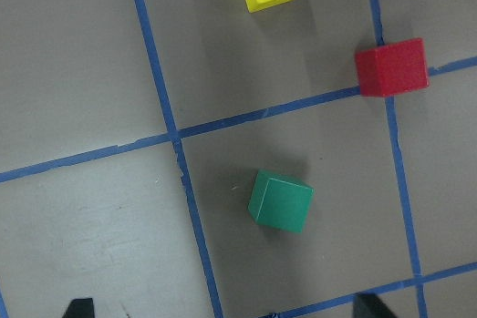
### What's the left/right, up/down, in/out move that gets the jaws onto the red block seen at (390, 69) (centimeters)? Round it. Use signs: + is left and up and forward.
[-19, 11, 27]

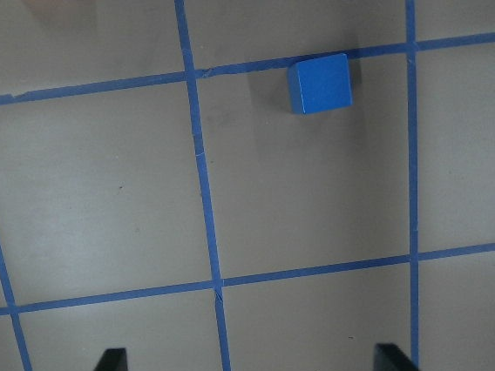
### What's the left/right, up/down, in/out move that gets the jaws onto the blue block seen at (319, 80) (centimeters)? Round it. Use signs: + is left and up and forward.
[-8, 16, 24]

